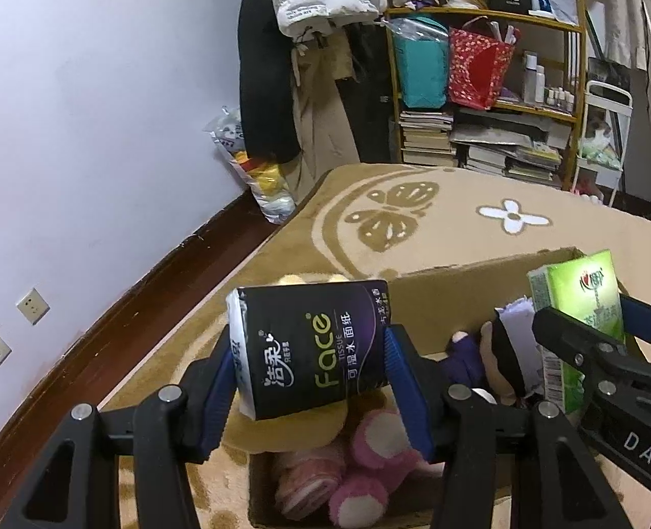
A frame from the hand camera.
Which of these is closer to the viewer: the point at <578, 192> or the point at <372, 245>?
the point at <372, 245>
Which of these two is further from the camera: the point at <298, 272>, the point at <292, 189>?
the point at <292, 189>
Which of the point at <409, 157> or the point at <229, 362> is the shorter distance from the camera?
the point at <229, 362>
Depth reading at the point at <417, 133> in millimeters?
1012 mm
